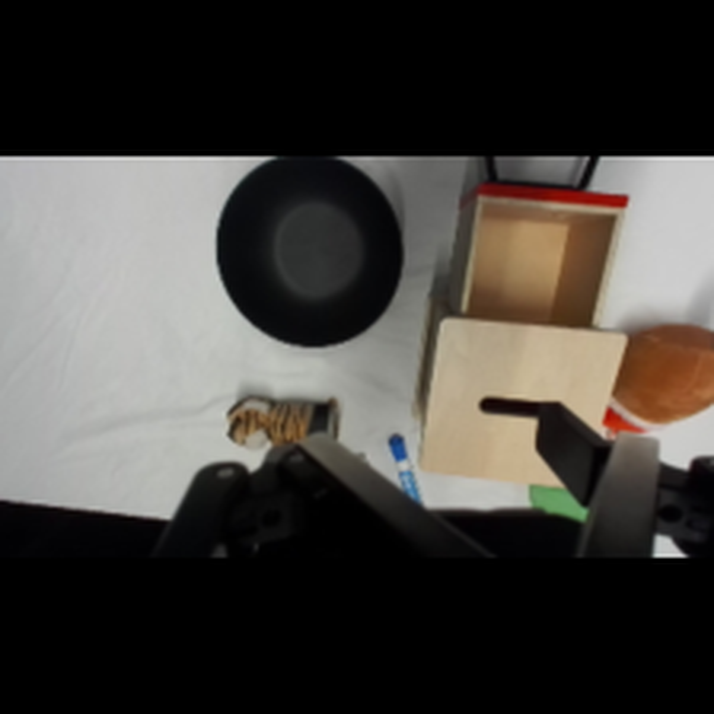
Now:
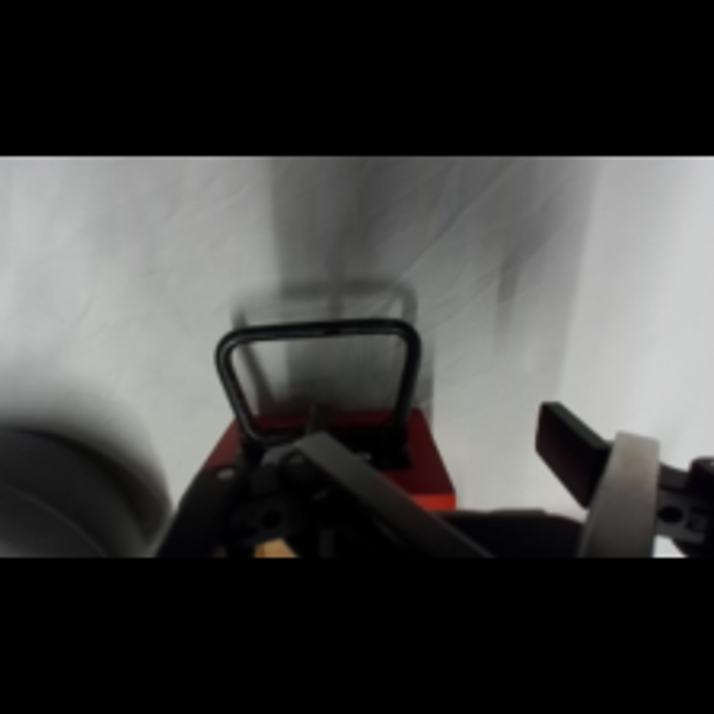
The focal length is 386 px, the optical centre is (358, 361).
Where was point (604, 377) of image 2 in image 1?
[688, 204]
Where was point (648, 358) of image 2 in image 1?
out of view
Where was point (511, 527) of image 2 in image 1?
on the gripper
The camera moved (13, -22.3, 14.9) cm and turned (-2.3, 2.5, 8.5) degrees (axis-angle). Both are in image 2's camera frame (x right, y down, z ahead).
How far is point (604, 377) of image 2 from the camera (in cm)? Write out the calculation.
Match in image 1: (688, 204)
Lens distortion: small
Without the rotation = (688, 204) rotated by (2.3, -2.5, -8.5) degrees = (639, 146)
Disparity in y = 146 - 377 = -231 px
Pixels from centre = 146 - 361 = -215 px
Depth = (focal length * move down - pixels from centre * move ahead) / disparity = (386 * (-22.3) - (-215) * 14.9) / (-231) = (-8607.8 - (-3203.5)) / (-231) = -5404.3 / (-231) = 23.4 cm
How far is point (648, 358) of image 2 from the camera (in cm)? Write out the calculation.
Match in image 1: out of view, so can't triangulate
Estimated depth ~ 22.9 cm
